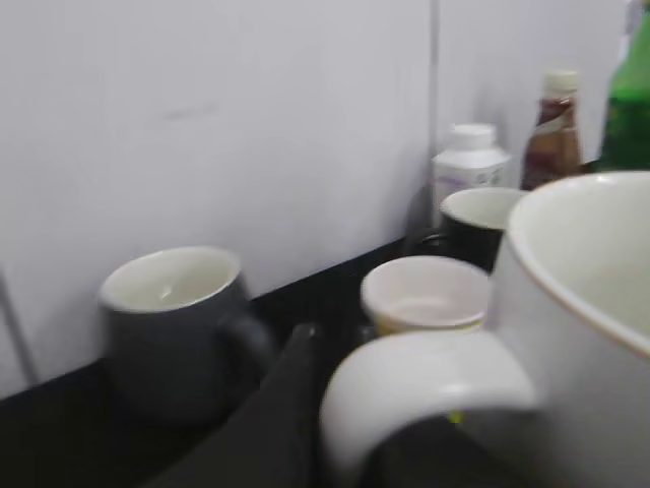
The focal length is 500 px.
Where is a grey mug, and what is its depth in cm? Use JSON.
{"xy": [173, 320], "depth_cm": 27.3}
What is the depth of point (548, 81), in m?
0.52
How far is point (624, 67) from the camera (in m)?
0.42
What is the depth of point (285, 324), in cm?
39.8
